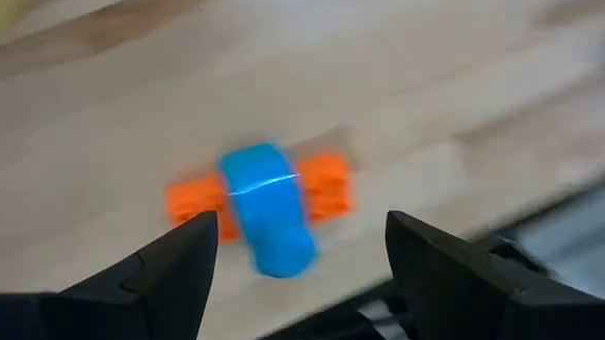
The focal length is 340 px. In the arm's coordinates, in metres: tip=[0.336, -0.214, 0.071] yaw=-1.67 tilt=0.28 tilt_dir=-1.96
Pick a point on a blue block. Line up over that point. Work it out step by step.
Blue block: at (267, 208)
Spot straight below the gripper: (261, 157)
Offset right in the image ≈ -0.001 m
Offset up in the image ≈ -0.019 m
Image right, in the arm's axes = (cos(yaw), sin(yaw)) = (cos(-1.67), sin(-1.67)) = (-0.099, -0.995)
Image up, in the arm's axes = (-sin(yaw), cos(yaw)) = (0.995, -0.099)
Move = offset right × image right + offset up × image up = -0.001 × (-0.099, -0.995) + (-0.019) × (0.995, -0.099) = (-0.019, 0.003) m
Goal = tip + move = (0.336, -0.214) + (-0.019, 0.003) = (0.317, -0.211) m
Length of the move = √((-0.019)² + 0.003²) = 0.019 m
Lined up to begin with (within 0.02 m)? 0.019 < 0.02, so yes
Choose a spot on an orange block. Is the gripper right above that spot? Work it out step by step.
Orange block: at (192, 197)
Spot straight below the gripper: (261, 157)
Offset right in the image ≈ -0.034 m
Offset up in the image ≈ -0.020 m
Image right, in the arm's axes = (cos(yaw), sin(yaw)) = (cos(-1.67), sin(-1.67)) = (-0.099, -0.995)
Image up, in the arm's axes = (-sin(yaw), cos(yaw)) = (0.995, -0.099)
Move = offset right × image right + offset up × image up = -0.034 × (-0.099, -0.995) + (-0.020) × (0.995, -0.099) = (-0.017, 0.036) m
Goal = tip + move = (0.336, -0.214) + (-0.017, 0.036) = (0.319, -0.178) m
Length of the move = √((-0.017)² + 0.036²) = 0.040 m
Lined up (within 0.02 m)? 0.040 ≥ 0.02, so no
